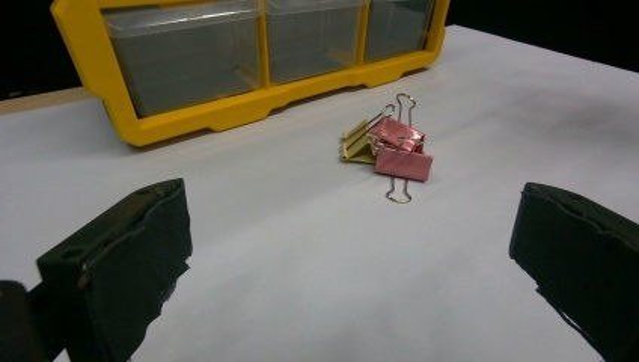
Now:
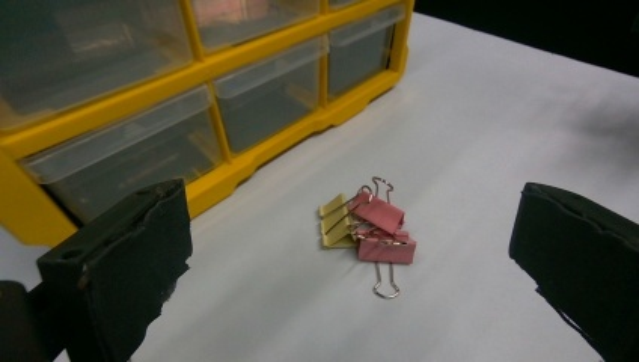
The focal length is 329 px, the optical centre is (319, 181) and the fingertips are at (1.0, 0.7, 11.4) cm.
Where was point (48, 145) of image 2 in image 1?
[126, 5]
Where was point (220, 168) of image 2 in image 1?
[258, 91]
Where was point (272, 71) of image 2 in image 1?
[317, 2]
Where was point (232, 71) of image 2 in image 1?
out of view
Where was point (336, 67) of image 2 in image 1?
[375, 33]
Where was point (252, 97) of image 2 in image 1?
[296, 29]
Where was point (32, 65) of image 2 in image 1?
out of view
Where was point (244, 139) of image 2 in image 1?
[284, 73]
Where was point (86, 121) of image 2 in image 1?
out of view
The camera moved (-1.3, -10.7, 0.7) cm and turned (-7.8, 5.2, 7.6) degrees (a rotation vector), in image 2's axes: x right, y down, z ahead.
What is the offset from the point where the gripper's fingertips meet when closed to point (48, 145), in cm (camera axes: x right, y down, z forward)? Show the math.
Same point in image 1: (126, 5)
Lens distortion: small
Corrected for the turn = (126, 5) rotated by (7.8, -5.2, -7.6) degrees = (35, -38)
Disparity in y = -38 - 145 = -183 px
Pixels from centre = -38 - 181 = -219 px
Depth = (focal length * move down - pixels from centre * move ahead) / disparity = (329 * (-10.7) - (-219) * 0.7) / (-183) = (-3520.3 - (-153.3)) / (-183) = -3367 / (-183) = 18.4 cm
Right of the camera = (x - centre x) * depth / focal length = (48 - 319) * 18.4 / 329 = -15.2 cm
Down from the camera = (y - centre y) * depth / focal length = (145 - 181) * 18.4 / 329 = -2.0 cm
From the fingertips = (right, down, depth) - fingertips = (-15.2, -2.0, 18.4) - (1.0, 0.7, 11.4) = (-16.2, -2.7, 7.0) cm
If I closed now, would that point be between the fingertips? no
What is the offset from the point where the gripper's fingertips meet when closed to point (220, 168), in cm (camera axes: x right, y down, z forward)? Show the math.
Same point in image 1: (258, 91)
Lens distortion: small
Corrected for the turn = (258, 91) rotated by (7.8, -5.2, -7.6) degrees = (207, 50)
Disparity in y = 50 - 168 = -118 px
Pixels from centre = 50 - 181 = -131 px
Depth = (focal length * move down - pixels from centre * move ahead) / disparity = (329 * (-10.7) - (-131) * 0.7) / (-118) = (-3520.3 - (-91.7)) / (-118) = -3428.6 / (-118) = 29.1 cm
Right of the camera = (x - centre x) * depth / focal length = (220 - 319) * 29.1 / 329 = -8.8 cm
Down from the camera = (y - centre y) * depth / focal length = (168 - 181) * 29.1 / 329 = -1.1 cm
From the fingertips = (right, down, depth) - fingertips = (-8.8, -1.1, 29.1) - (1.0, 0.7, 11.4) = (-9.8, -1.8, 17.7) cm
If I closed now, would that point be between the fingertips? no
